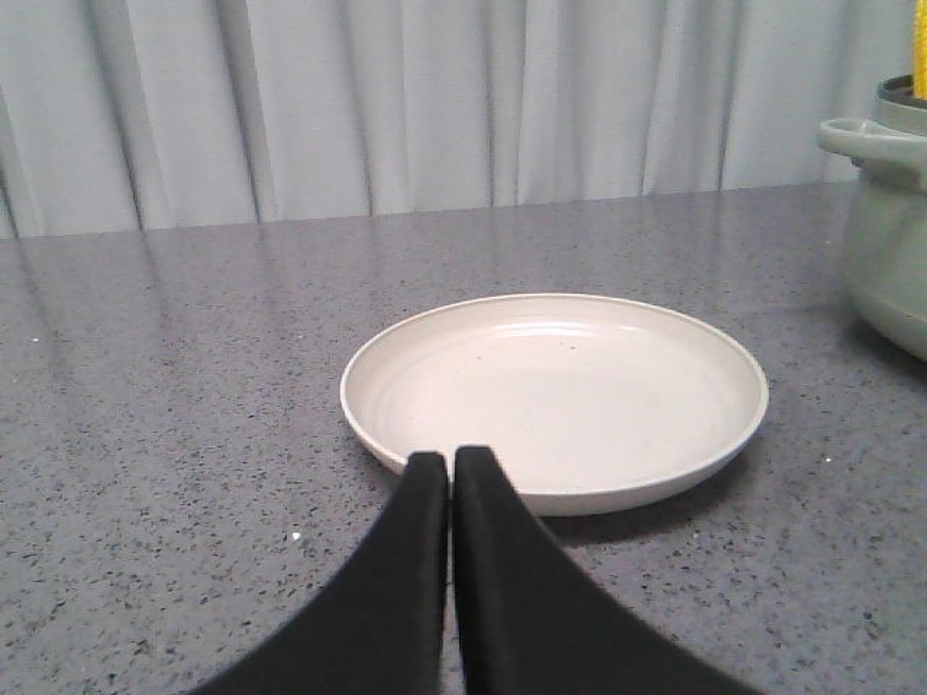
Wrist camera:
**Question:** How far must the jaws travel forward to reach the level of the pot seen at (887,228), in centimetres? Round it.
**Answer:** 24

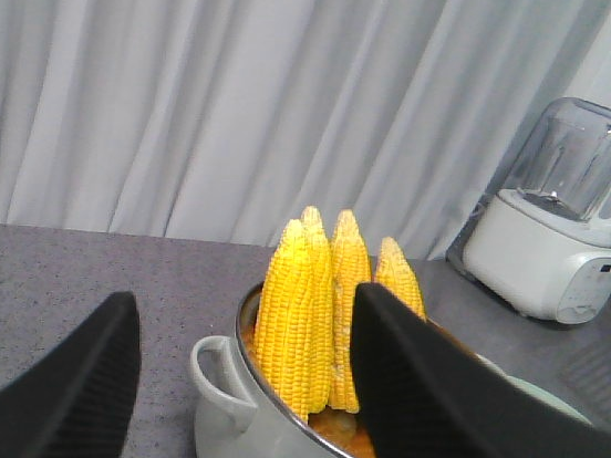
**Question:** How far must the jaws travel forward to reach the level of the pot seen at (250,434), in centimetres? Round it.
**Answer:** 19

